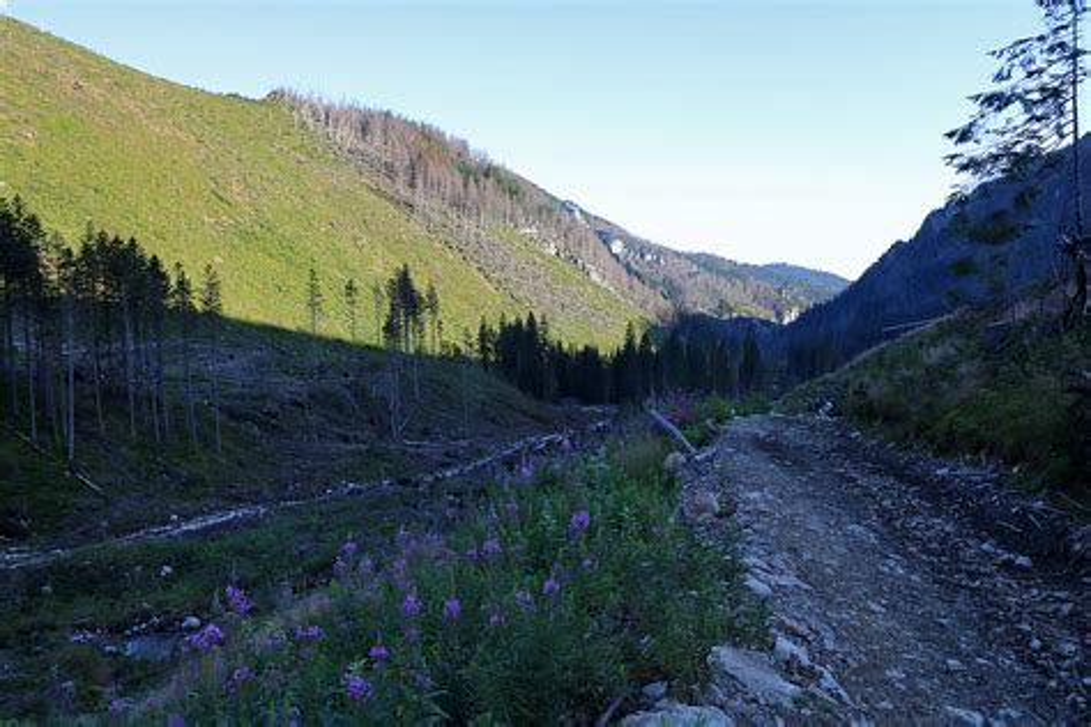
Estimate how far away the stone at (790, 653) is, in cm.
469.9
